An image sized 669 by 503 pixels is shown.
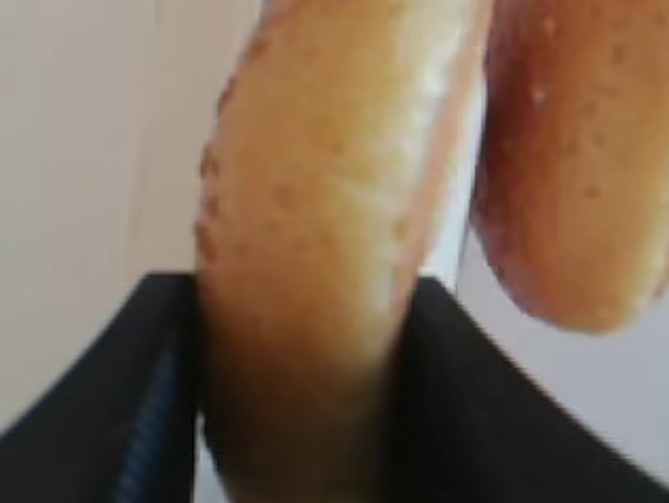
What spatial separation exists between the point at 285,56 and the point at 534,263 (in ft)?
0.272

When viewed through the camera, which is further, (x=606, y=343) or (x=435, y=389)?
(x=606, y=343)

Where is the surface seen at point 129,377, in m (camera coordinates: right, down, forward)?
(-0.018, 0.011, 0.093)

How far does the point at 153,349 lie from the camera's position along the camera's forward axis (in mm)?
98

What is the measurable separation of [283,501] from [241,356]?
0.018m

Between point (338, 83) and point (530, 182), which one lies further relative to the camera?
point (530, 182)

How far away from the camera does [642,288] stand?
6.54 inches

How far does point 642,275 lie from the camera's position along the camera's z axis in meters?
0.164

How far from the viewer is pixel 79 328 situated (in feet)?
0.886

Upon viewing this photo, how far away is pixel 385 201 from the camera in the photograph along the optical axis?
0.100m

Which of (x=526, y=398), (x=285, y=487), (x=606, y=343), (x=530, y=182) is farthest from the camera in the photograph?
(x=606, y=343)

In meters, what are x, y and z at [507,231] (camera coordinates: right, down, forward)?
(0.030, -0.004, 0.179)

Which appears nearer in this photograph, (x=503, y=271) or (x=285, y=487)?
(x=285, y=487)

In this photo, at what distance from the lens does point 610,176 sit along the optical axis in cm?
15.9

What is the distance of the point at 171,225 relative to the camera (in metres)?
0.263

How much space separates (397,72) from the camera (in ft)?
0.334

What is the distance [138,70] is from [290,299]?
0.168m

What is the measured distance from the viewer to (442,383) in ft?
0.308

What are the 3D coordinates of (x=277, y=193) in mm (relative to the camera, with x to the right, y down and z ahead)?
(-6, -6, 102)

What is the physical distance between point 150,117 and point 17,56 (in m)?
0.038

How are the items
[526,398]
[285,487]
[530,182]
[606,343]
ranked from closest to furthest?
[526,398] → [285,487] → [530,182] → [606,343]
